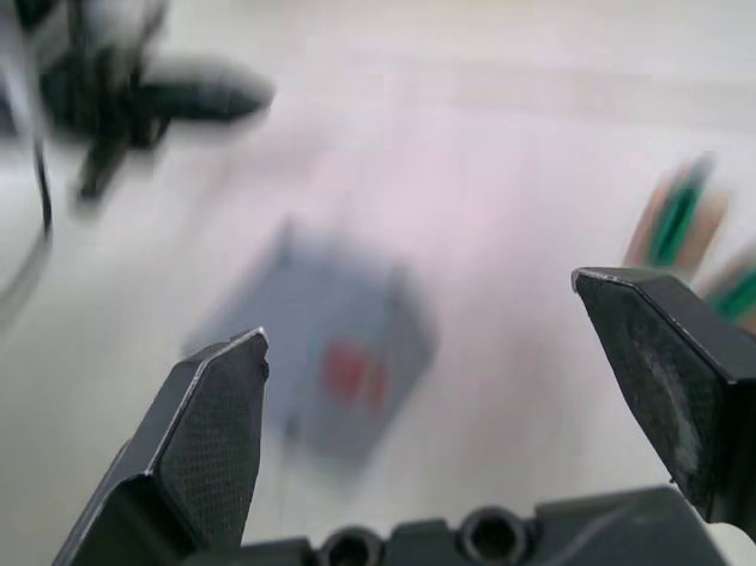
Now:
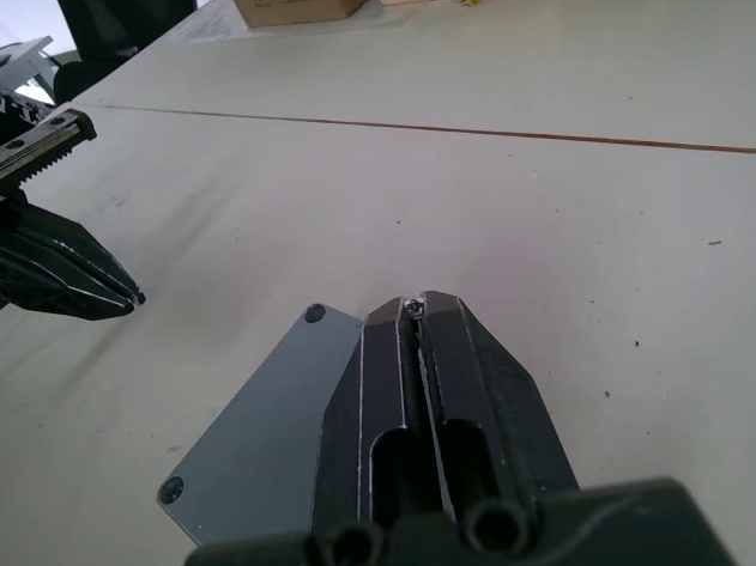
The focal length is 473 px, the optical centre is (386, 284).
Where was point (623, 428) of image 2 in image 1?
[521, 314]
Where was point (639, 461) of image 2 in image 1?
[529, 336]
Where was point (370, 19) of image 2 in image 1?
out of view
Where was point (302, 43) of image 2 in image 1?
out of view
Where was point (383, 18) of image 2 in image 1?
out of view
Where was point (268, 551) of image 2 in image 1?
on the gripper
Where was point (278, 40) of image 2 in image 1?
out of view
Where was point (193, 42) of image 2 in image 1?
out of view
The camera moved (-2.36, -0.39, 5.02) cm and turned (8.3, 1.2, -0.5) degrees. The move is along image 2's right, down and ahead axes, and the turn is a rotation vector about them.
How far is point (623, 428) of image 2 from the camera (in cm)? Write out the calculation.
Match in image 1: (521, 314)
Lens distortion: small
With the camera's turn undone = (521, 314) rotated by (-8.3, -1.2, 0.5) degrees = (512, 385)
Disparity in x = 512 - 623 = -111 px
Pixels from centre = 512 - 386 = 126 px
Depth = (focal length * move right - pixels from centre * move ahead) / disparity = (473 * (-2.36) - 126 * 5.02) / (-111) = (-1116.28 - 632.52) / (-111) = -1748.8 / (-111) = 15.8 cm
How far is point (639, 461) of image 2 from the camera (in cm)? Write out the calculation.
Match in image 1: (529, 336)
Lens distortion: small
With the camera's turn undone = (529, 336) rotated by (-8.3, -1.2, 0.5) degrees = (521, 408)
Disparity in x = 521 - 639 = -118 px
Pixels from centre = 521 - 386 = 135 px
Depth = (focal length * move right - pixels from centre * move ahead) / disparity = (473 * (-2.36) - 135 * 5.02) / (-118) = (-1116.28 - 677.7) / (-118) = -1793.98 / (-118) = 15.2 cm
